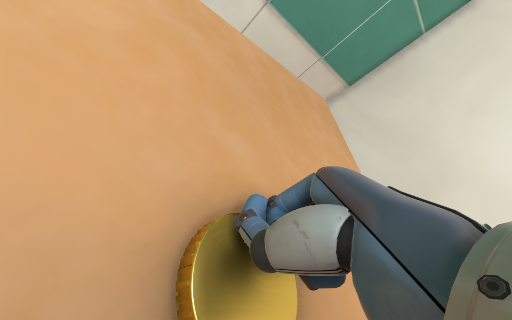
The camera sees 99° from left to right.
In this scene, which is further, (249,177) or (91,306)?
(249,177)

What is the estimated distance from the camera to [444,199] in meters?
0.689

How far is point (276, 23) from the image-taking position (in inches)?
25.86

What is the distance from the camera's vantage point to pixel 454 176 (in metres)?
0.682

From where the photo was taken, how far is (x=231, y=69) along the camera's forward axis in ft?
0.836

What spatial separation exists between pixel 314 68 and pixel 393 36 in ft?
0.950

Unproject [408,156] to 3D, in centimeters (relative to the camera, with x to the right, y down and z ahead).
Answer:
(53.7, -1.2, 77.6)

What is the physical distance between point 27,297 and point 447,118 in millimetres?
971

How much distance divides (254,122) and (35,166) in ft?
0.570

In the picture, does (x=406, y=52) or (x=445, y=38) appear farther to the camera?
(x=406, y=52)

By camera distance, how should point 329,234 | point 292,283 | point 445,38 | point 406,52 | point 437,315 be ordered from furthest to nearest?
point 406,52 > point 445,38 > point 292,283 > point 329,234 > point 437,315

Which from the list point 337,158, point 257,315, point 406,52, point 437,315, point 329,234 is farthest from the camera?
point 406,52

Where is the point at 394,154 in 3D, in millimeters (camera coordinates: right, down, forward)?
(508, -20, 807)

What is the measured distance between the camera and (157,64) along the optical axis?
0.560 ft

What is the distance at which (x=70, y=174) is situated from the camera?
9.7 cm

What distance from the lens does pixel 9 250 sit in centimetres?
7.5

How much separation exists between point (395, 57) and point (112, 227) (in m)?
1.074

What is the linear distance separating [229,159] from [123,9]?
0.144 meters

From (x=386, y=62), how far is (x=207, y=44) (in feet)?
2.971

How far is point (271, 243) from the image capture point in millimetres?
89

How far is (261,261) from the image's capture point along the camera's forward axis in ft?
0.305

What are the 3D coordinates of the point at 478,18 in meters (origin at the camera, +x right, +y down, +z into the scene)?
(0.719, -0.457, 0.711)
